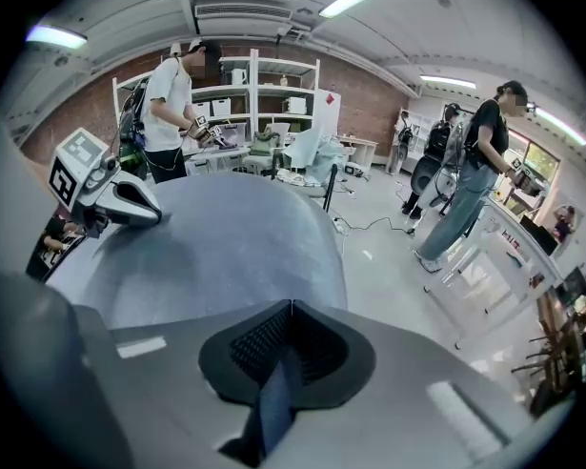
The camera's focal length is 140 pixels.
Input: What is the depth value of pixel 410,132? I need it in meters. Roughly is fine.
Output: Around 2.47 meters.
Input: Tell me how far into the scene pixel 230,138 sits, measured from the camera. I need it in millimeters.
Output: Around 1740 millimeters.
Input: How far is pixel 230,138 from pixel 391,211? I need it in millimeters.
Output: Around 2505 millimeters.
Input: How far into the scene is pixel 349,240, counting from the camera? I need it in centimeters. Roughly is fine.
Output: Around 125 centimeters.
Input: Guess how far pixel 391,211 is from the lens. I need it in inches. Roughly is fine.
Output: Around 70 inches.
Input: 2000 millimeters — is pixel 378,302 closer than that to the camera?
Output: Yep.
